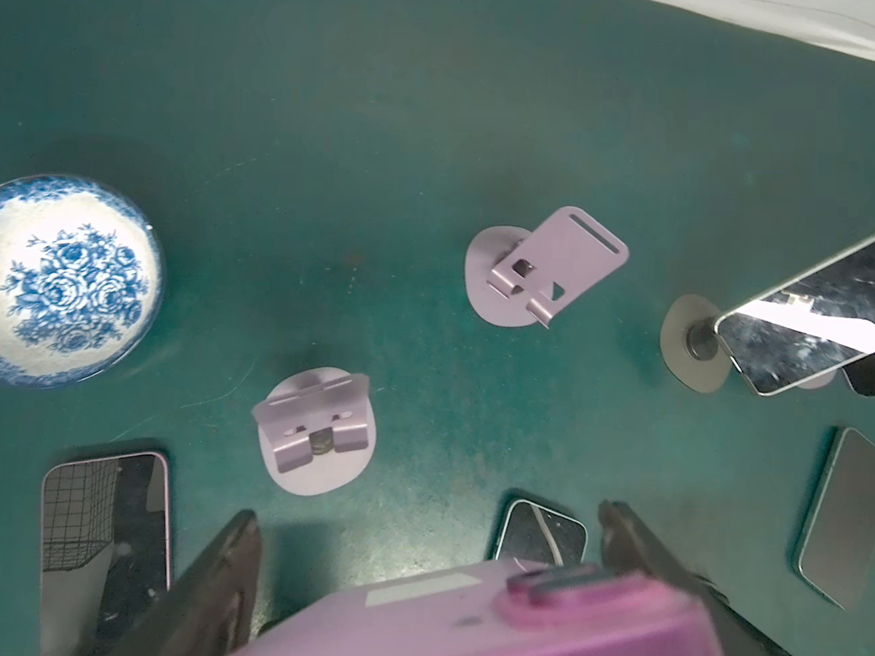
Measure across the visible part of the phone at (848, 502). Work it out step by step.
Real span ≈ 14.8 cm
Opposite edges: (822, 594), (867, 439)
Apparent span = sqrt((867 - 822)^2 + (594 - 439)^2) = 161 px
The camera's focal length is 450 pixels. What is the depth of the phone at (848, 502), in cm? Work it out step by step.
Depth = focal length * real span / apparent span = 450 * 14.8 / 161 = 41.4 cm
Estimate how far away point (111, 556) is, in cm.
28.5
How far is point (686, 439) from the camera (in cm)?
40.6
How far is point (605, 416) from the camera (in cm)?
39.1
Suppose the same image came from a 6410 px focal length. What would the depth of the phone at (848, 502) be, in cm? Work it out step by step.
Depth = focal length * real span / apparent span = 6410 * 14.8 / 161 = 589.2 cm
